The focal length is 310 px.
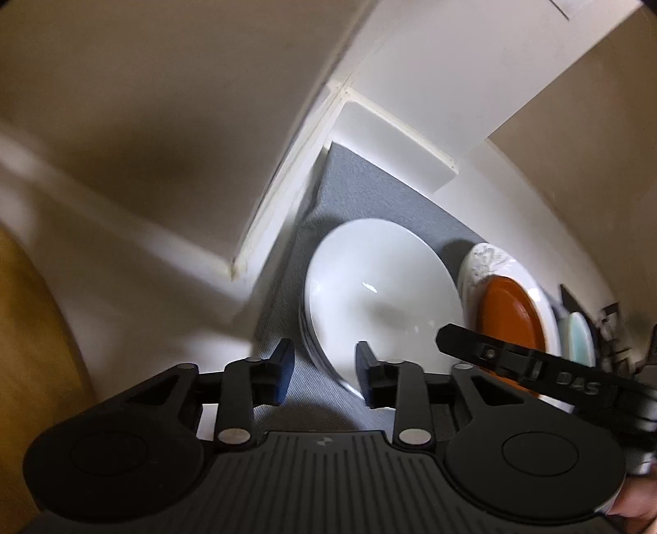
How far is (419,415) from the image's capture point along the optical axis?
69 mm

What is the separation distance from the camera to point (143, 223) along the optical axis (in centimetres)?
18.4

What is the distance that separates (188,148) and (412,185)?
0.924 feet

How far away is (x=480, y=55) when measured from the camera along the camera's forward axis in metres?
0.208

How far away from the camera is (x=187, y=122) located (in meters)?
0.103

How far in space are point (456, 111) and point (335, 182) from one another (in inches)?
6.09

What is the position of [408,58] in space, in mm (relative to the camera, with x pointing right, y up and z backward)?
(78, 211, -236)

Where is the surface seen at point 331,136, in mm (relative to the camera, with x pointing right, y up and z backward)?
(5, 147, -299)

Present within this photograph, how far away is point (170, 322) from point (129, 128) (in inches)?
4.73

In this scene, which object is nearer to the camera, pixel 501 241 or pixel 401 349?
pixel 401 349

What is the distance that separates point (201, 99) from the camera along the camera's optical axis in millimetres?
92

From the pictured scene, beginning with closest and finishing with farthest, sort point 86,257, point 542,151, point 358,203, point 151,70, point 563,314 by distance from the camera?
point 151,70
point 86,257
point 358,203
point 542,151
point 563,314

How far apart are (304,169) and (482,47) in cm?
20.9

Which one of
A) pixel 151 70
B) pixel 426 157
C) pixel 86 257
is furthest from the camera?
pixel 426 157

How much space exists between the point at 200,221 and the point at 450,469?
16.5cm

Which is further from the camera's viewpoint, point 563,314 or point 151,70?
point 563,314

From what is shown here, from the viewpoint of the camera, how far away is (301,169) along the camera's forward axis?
21.0 centimetres

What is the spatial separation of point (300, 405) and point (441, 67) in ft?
1.036

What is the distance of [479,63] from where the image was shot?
0.704 ft

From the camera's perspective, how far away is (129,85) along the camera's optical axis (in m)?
0.089

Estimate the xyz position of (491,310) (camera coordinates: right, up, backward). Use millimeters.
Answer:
(180, -36, -304)

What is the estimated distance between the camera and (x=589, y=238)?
0.471m

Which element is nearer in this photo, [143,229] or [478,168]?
[143,229]
